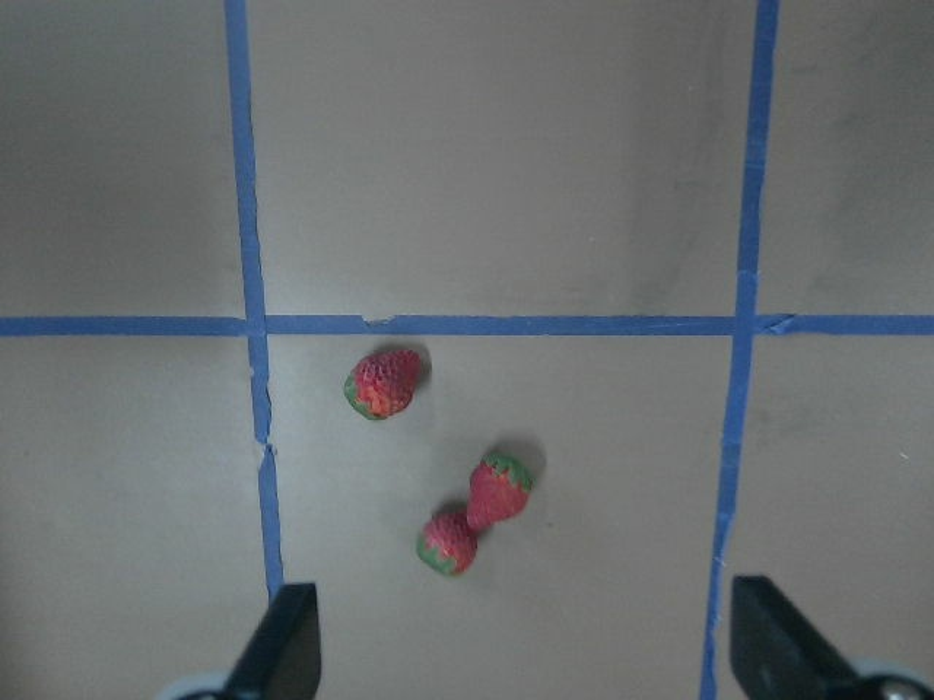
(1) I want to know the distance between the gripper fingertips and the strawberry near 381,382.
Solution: 172 mm
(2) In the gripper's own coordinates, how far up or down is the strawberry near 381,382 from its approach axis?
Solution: 27 mm up
